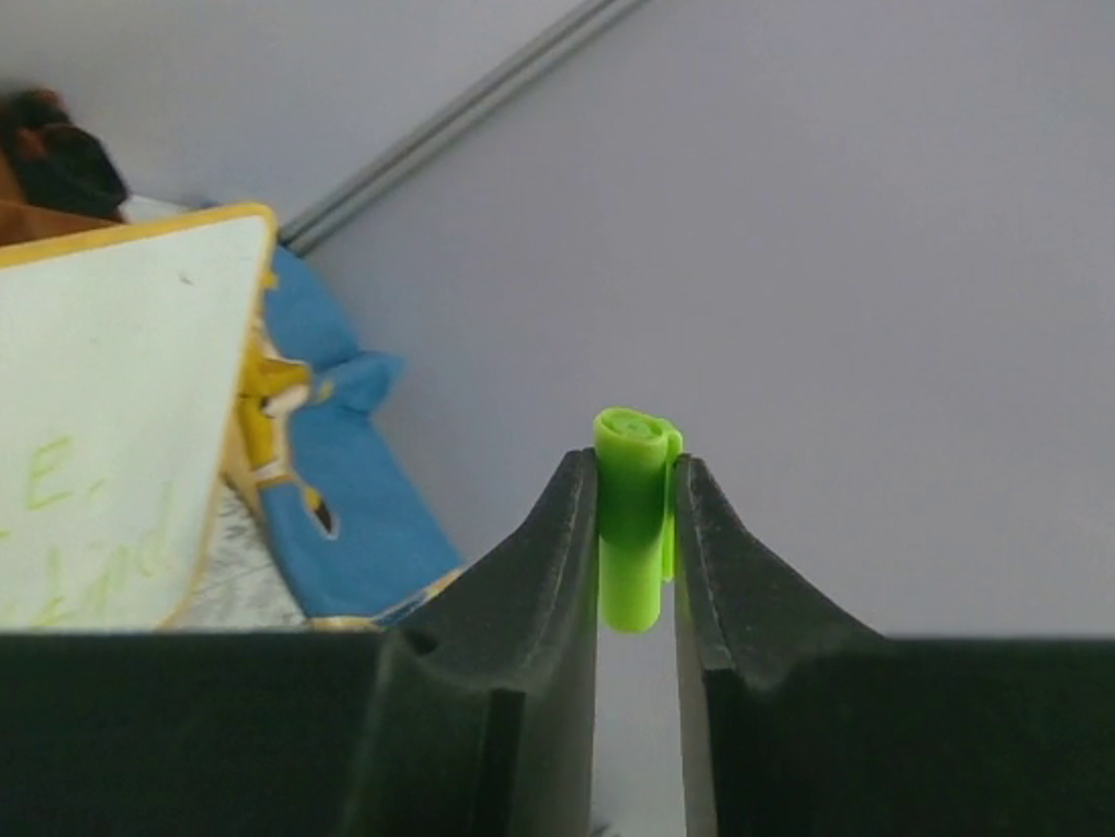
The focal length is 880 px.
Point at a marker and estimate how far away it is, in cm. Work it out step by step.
Location: (634, 435)
Opposite edges: (637, 412), (644, 631)
Apparent size = sqrt((644 - 637)**2 + (631 - 412)**2) = 219 px
Physical size ~ 3.8 cm
Distance = focal length * physical size / apparent size = 880 * 3.8 / 219 = 15.3 cm
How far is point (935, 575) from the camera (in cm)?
81.1
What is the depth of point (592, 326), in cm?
91.2
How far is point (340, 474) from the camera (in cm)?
79.9
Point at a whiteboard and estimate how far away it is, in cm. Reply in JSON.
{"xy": [13, 374], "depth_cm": 33.1}
